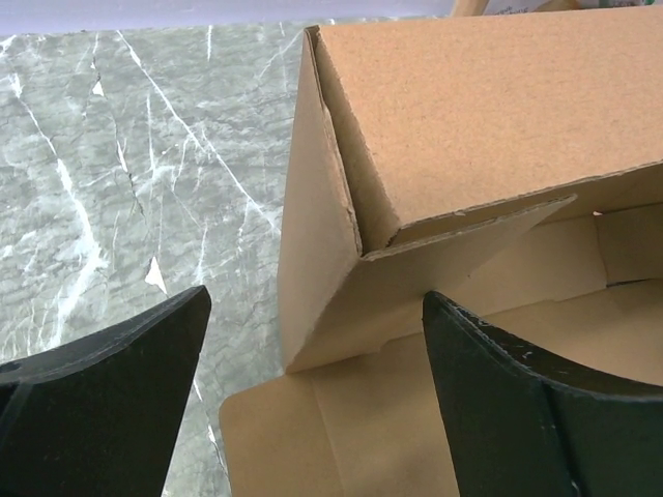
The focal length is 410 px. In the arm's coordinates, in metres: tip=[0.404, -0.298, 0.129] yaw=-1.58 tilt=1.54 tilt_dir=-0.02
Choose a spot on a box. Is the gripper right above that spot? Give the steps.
Box: pixel (474, 163)
Spot straight below the gripper: (314, 299)
Offset right in the image: about 0.021 m
Offset up in the image: about -0.009 m (as if seen from straight overhead; perspective puts the point's pixel above the landing spot)
Image right, in the arm's axes = (cos(yaw), sin(yaw)) = (cos(-1.58), sin(-1.58)) = (-0.009, -1.000)
Image up, in the arm's axes = (-sin(yaw), cos(yaw)) = (1.000, -0.009)
Move = offset right * image right + offset up * image up = 0.021 * (-0.009, -1.000) + (-0.009) * (1.000, -0.009) = (-0.009, -0.021) m
Goal = tip + move = (0.404, -0.298) + (-0.009, -0.021) = (0.395, -0.319) m
Distance to move = sqrt((-0.009)^2 + (-0.021)^2) = 0.023 m
Lined up (within 0.02 m)? 0.023 >= 0.02, so no
